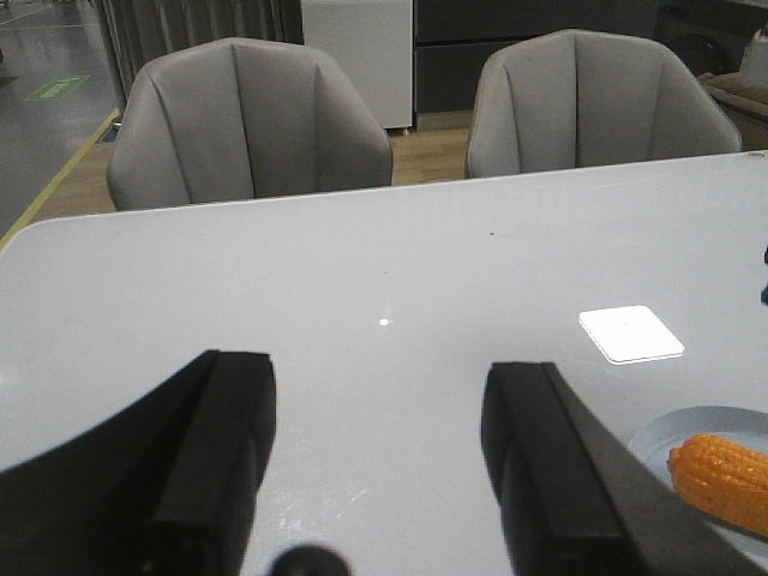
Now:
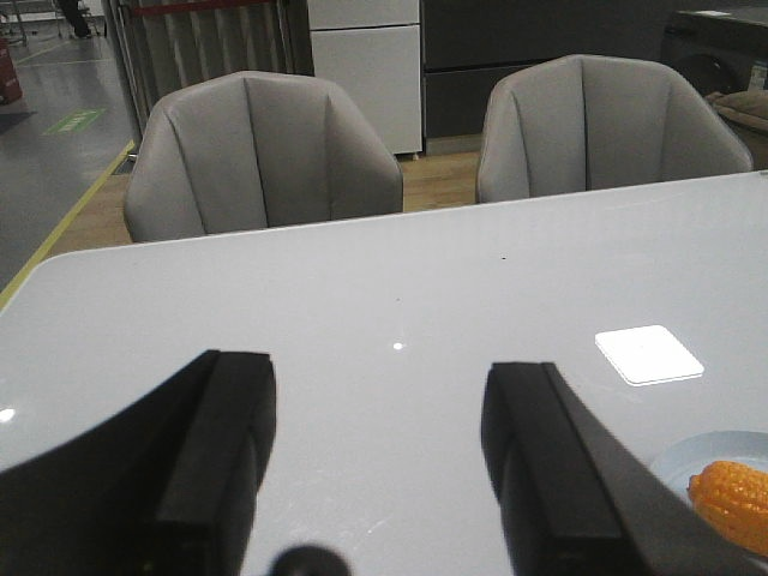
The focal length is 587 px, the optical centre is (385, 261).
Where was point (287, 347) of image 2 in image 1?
[274, 318]
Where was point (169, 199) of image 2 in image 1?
[154, 168]
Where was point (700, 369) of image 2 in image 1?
[680, 348]
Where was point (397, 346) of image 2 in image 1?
[384, 322]
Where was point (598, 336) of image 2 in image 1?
[582, 315]
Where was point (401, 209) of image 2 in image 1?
[390, 183]
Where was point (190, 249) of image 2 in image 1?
[175, 218]
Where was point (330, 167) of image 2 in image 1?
[319, 139]
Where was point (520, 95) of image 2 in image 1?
[512, 70]
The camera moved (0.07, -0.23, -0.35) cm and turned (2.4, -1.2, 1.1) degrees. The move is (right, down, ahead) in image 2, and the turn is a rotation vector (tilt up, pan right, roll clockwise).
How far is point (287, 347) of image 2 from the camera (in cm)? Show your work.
Match in image 1: (274, 318)
Lens distortion: small
With the camera's turn undone = (274, 318) rotated by (-2.4, 1.2, -1.1) degrees = (288, 345)
Disparity in y = 345 - 347 = -2 px, too small to triangulate
Depth ~ 61.9 cm
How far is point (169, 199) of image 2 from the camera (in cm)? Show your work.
Match in image 1: (154, 168)
Lens distortion: small
With the camera's turn undone = (154, 168) rotated by (-2.4, 1.2, -1.1) degrees = (168, 198)
Disparity in x = 168 - 169 = -1 px, too small to triangulate
Depth ~ 103.3 cm
